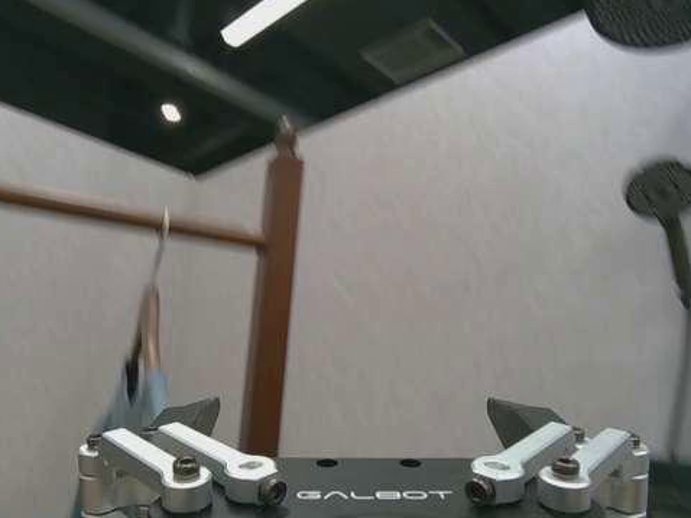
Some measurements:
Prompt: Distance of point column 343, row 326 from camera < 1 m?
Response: no

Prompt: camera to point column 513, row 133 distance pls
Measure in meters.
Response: 1.47 m

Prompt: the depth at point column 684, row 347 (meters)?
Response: 1.06 m

